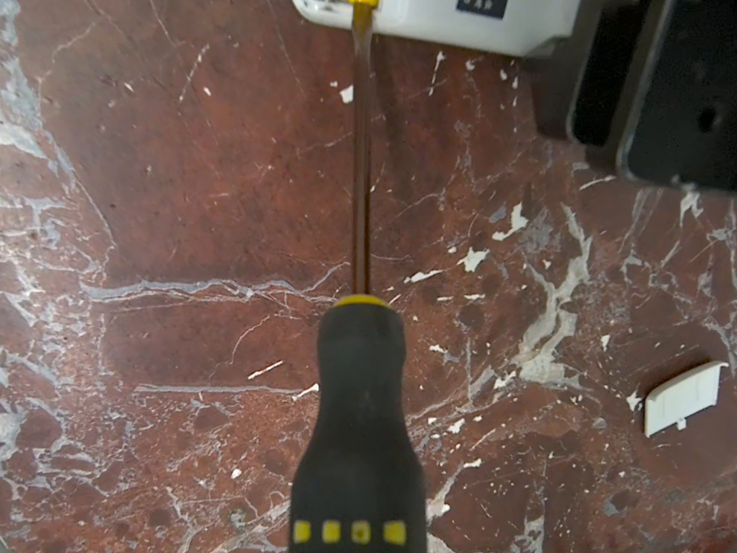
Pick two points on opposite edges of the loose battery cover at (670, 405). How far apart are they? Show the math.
Physical size ≈ 5.1 cm
Endpoints: (644, 419), (720, 381)
Size in pixels = √((720 - 644)² + (419 - 381)²) = 85 px
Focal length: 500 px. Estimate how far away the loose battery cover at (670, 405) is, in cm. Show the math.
Distance from the camera = focal length × physical size / size in pixels = 500 × 5.1 / 85 = 30.0 cm
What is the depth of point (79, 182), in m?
0.162
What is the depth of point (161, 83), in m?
0.158
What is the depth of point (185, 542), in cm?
23.2
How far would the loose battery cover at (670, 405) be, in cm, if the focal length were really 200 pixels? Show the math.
Distance from the camera = focal length × physical size / size in pixels = 200 × 5.1 / 85 = 12.0 cm
